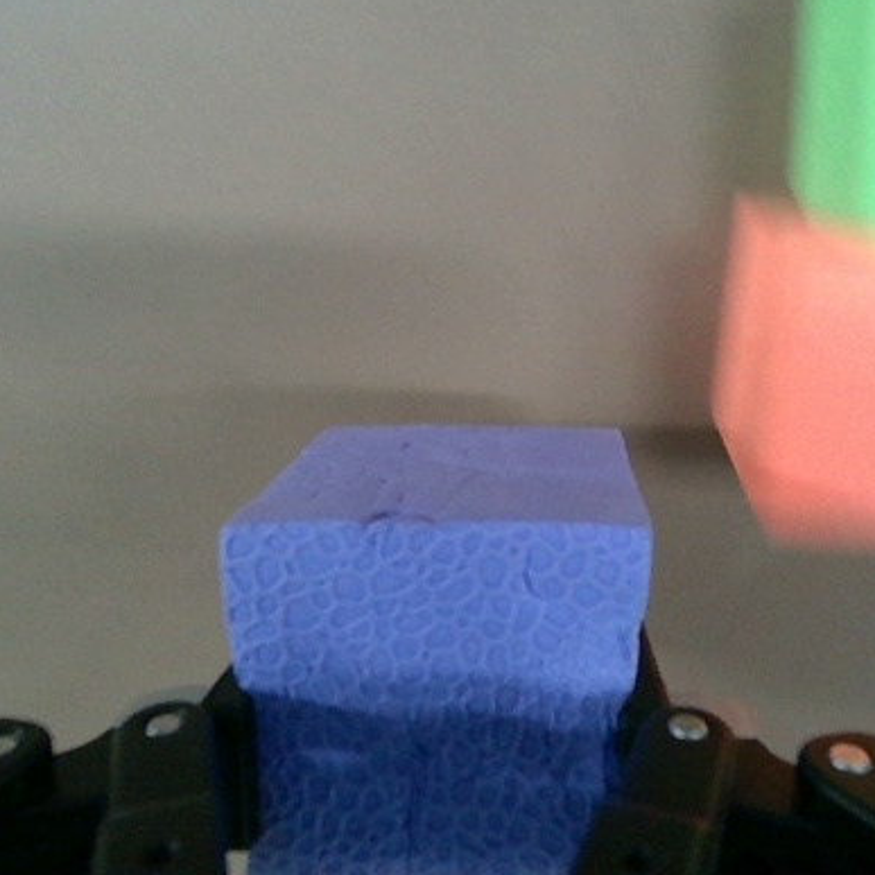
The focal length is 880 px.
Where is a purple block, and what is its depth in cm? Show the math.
Position in the image: (437, 586)
Edges: (234, 650), (636, 650)
Size in pixels = 636 - 234 = 402 px
Real size: about 5.7 cm
Distance from the camera = focal length * real size / size in pixels = 880 * 5.7 / 402 = 12.5 cm
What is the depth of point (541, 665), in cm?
12.6
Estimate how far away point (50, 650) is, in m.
0.273
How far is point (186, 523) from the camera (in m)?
0.257
